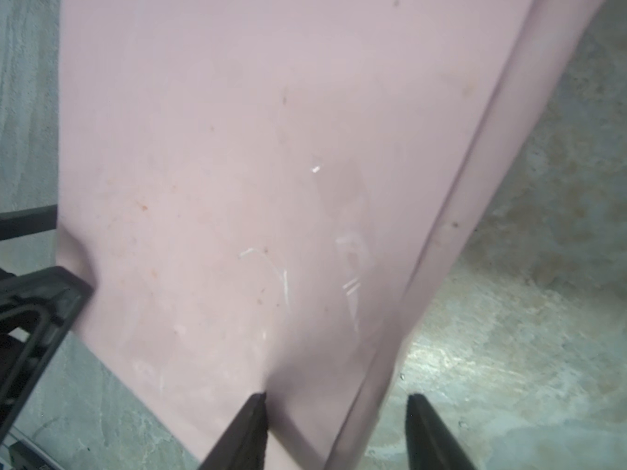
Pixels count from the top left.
(1) Depth reading at pixel (247, 81)?
Solution: 7.5 centimetres, roughly.
(2) Depth reading at pixel (598, 169)?
Solution: 10.3 centimetres, roughly.
(3) Depth reading at pixel (232, 46)?
Solution: 7.6 centimetres, roughly.
